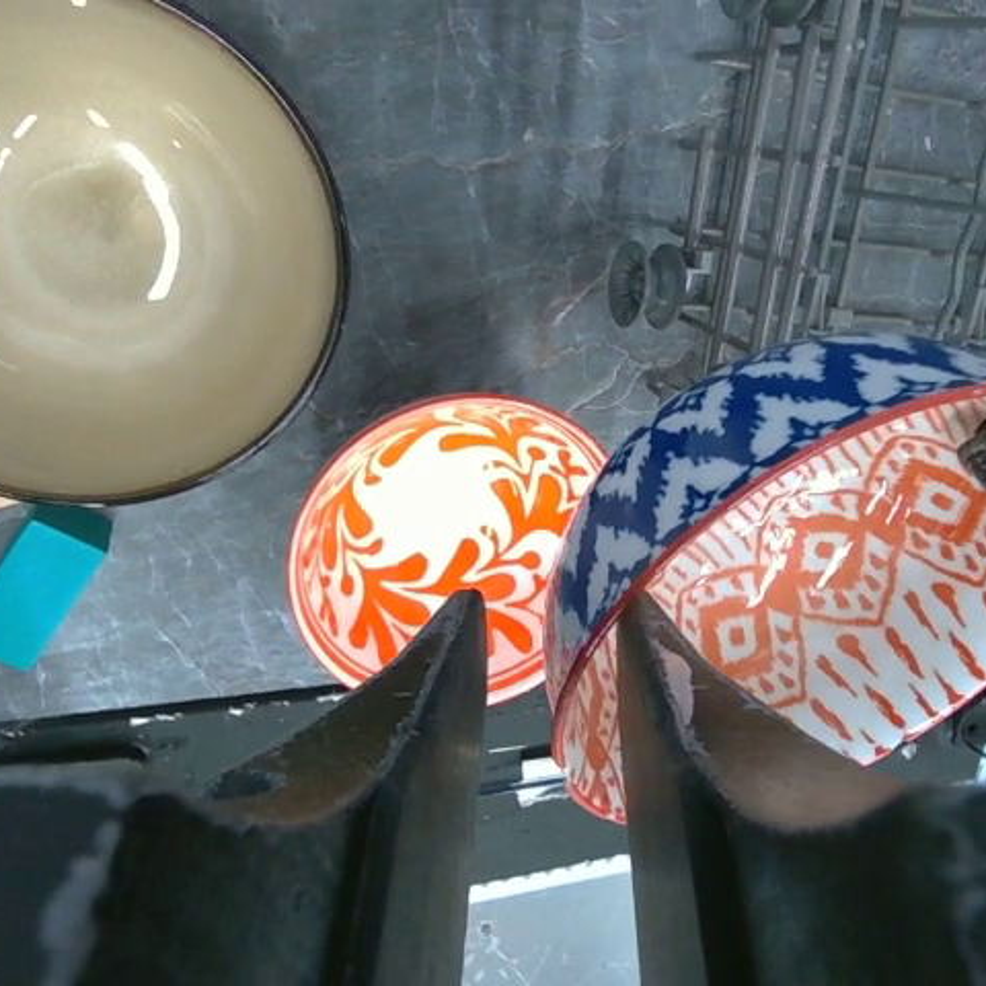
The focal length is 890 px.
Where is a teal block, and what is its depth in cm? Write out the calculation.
Location: (58, 545)
Edge pixels: (1, 560), (72, 605)
Size in pixels = √((72 − 1)² + (605 − 560)²) = 84 px
Physical size ≈ 2.5 cm
Depth = focal length × physical size ÷ size in pixels = 890 × 2.5 ÷ 84 = 26.5 cm
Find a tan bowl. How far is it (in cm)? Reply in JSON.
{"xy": [42, 206], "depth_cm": 25.2}
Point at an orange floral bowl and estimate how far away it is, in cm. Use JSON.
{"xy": [440, 504], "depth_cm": 32.8}
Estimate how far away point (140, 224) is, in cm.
26.3
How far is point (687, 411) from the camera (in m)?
0.141
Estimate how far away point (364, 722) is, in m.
0.089
